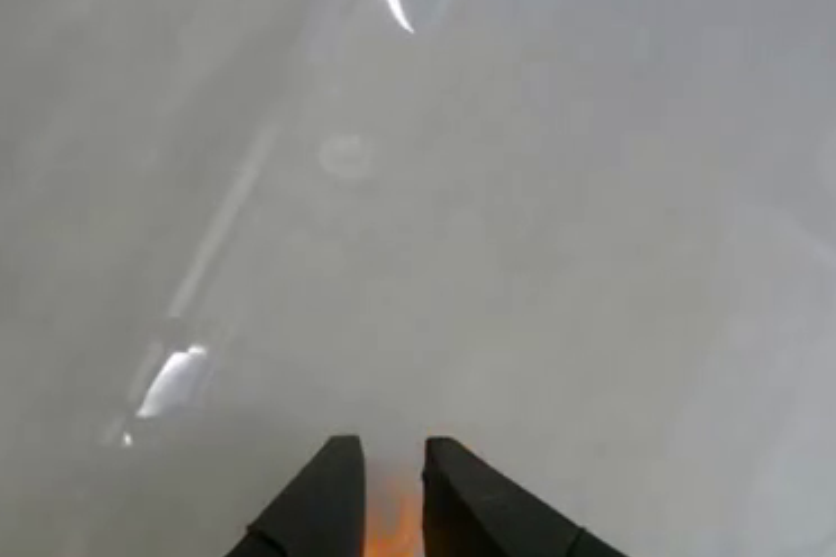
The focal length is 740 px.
how should the end effector move to reach the orange spider @ (389, 551), relative to itself
Answer in inches. Use signs: + is right and down and forward.
[0.0, 0.9, 0.6]

